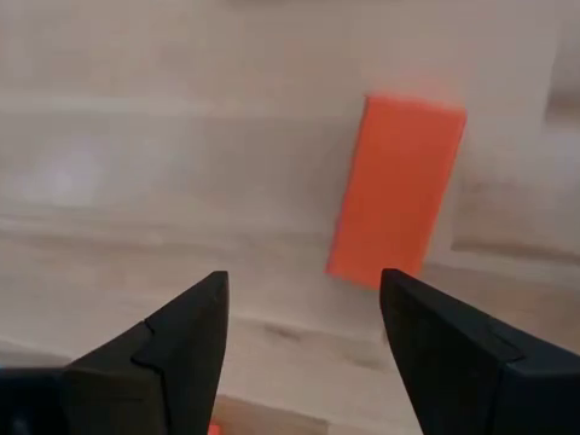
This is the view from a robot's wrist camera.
Does the robot need to move its hand up or down, as its camera sees things, to point at the small red-orange bar at pixel [398, 187]?
up
Looking at this frame, should the TCP go left to align with the small red-orange bar at pixel [398, 187]? Write 1 for yes and 0 for no.
0
